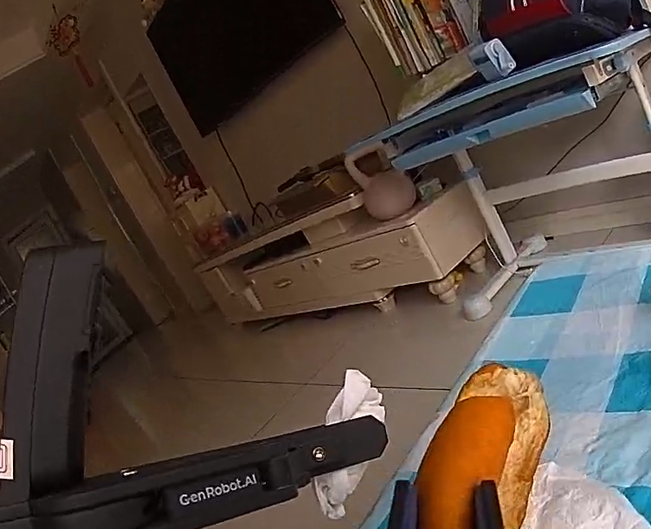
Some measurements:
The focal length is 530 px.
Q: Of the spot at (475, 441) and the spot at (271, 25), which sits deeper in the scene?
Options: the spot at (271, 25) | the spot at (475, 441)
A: the spot at (271, 25)
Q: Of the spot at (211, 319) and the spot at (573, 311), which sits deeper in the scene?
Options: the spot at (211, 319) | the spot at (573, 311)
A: the spot at (211, 319)
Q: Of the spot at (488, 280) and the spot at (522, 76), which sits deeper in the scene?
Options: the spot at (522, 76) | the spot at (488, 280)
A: the spot at (488, 280)
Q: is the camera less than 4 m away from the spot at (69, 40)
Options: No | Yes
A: Yes
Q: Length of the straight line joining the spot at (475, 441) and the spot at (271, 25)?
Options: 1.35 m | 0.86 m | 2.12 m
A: 2.12 m
